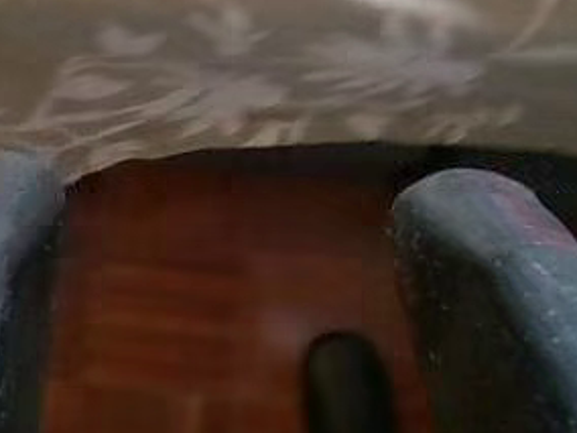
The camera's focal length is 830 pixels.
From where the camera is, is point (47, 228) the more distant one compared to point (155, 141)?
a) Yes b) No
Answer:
b)
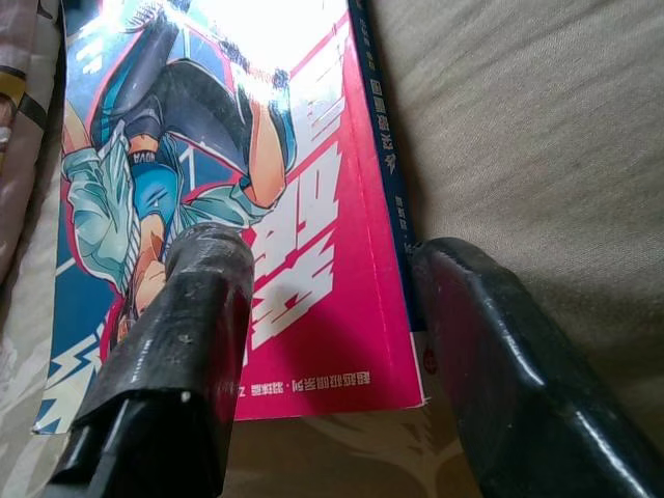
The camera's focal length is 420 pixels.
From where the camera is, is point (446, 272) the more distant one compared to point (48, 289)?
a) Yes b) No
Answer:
b)
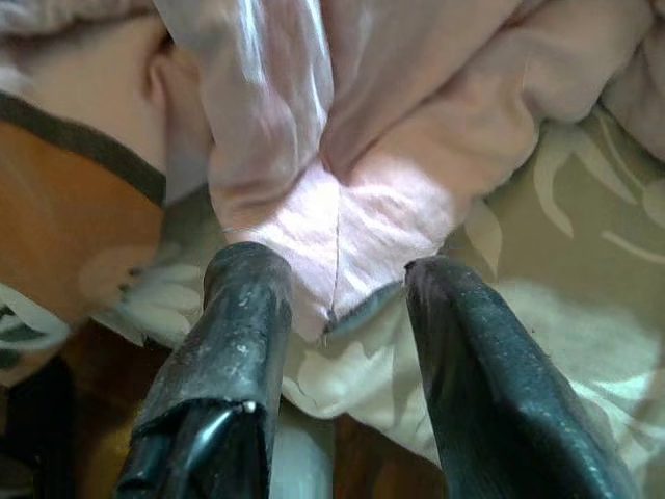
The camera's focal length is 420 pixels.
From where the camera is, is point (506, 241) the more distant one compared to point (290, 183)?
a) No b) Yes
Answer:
b)
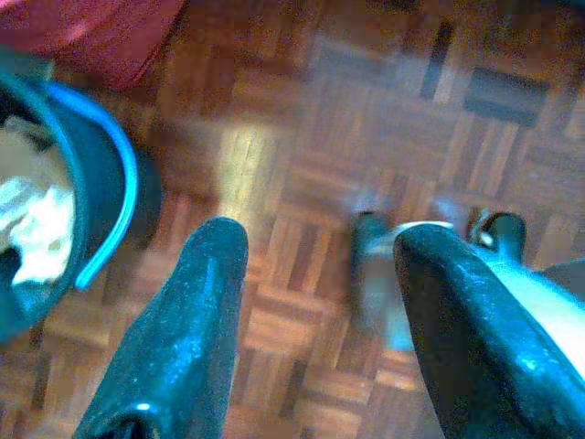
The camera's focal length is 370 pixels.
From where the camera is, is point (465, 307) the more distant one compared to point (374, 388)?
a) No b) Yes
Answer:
a)
